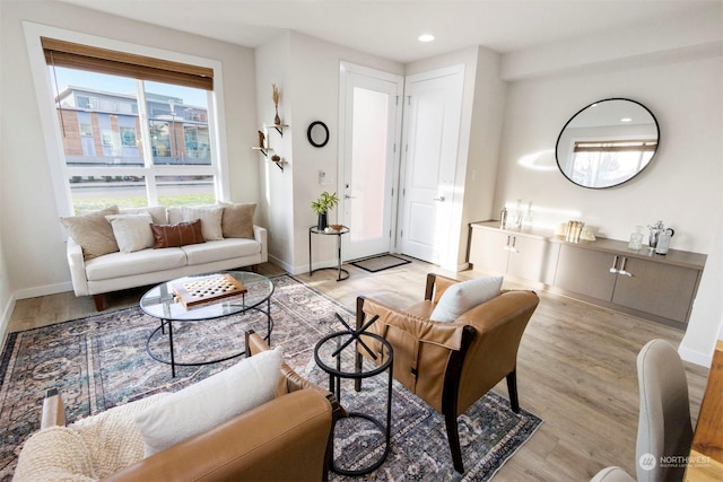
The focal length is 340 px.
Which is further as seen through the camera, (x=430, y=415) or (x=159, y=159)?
(x=159, y=159)

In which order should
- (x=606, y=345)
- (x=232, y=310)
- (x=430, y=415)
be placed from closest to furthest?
(x=430, y=415) < (x=232, y=310) < (x=606, y=345)

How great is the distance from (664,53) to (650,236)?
163 cm

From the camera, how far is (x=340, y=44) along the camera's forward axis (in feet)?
12.4

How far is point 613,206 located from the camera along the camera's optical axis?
3.57 m

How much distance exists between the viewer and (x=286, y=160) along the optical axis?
381 centimetres

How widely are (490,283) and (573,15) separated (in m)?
2.64

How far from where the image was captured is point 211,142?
13.3 ft

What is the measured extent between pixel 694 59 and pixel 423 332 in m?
3.69

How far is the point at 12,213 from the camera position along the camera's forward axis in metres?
3.05

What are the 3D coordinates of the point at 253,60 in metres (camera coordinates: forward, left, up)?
(4.13, 1.32, 2.21)

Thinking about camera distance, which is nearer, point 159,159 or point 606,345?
point 606,345

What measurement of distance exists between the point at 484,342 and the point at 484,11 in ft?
9.11

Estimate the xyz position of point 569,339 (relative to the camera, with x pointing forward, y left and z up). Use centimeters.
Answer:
(277, -170, -80)

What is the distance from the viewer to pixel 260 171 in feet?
14.5

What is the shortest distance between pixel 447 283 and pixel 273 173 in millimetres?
2749

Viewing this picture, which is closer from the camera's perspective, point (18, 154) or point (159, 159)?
point (18, 154)

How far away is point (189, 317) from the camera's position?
2.09 meters

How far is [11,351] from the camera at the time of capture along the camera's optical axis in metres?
2.35

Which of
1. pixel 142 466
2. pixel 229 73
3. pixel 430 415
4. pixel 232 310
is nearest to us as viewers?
pixel 142 466

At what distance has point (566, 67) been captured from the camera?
3459 mm

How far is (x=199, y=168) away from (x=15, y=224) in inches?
66.6

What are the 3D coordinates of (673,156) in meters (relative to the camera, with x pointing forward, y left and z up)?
(3.18, -2.93, 0.80)
